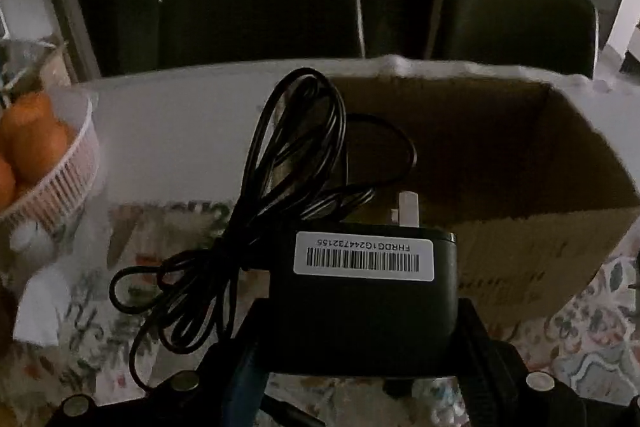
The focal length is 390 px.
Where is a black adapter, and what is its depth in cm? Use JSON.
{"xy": [364, 300], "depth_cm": 10.3}
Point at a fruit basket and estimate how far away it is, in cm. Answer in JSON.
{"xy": [56, 196], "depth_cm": 33.1}
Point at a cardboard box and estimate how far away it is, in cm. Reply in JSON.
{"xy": [537, 199], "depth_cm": 34.1}
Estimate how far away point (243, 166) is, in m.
0.425
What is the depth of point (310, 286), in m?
0.102
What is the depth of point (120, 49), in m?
1.395
